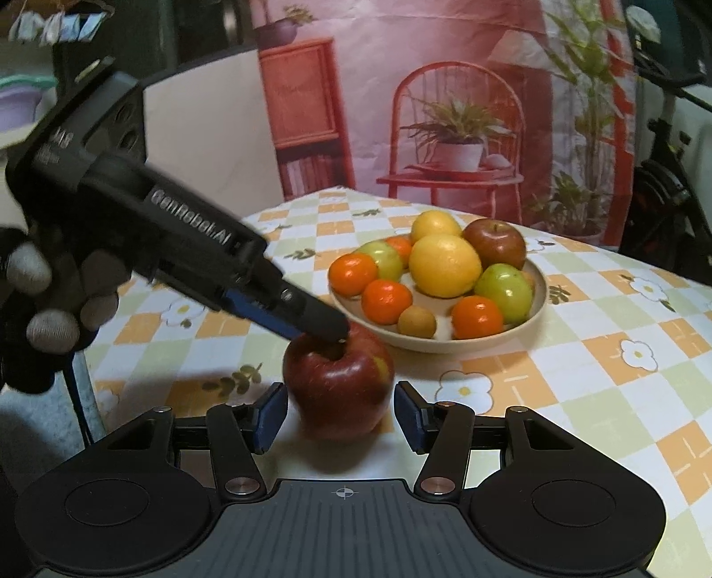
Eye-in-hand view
Camera-to-pixel (226, 133) range in inches? Return JSON.
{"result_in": 42.6}
Camera-to-pixel (371, 275) range in inches? Return JSON.
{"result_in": 10.5}
Camera-to-pixel (337, 70) range in inches? Return JSON.
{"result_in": 28.3}
Camera-to-pixel (230, 51) range in inches? Return JSON.
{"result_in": 36.0}
Camera-to-pixel (494, 50) range in inches? Return JSON.
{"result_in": 25.3}
Camera-to-pixel (301, 329) range in inches? Return JSON.
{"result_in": 6.0}
Report the depth value at pixel (591, 112). In inches, please. Return JSON.
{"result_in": 27.2}
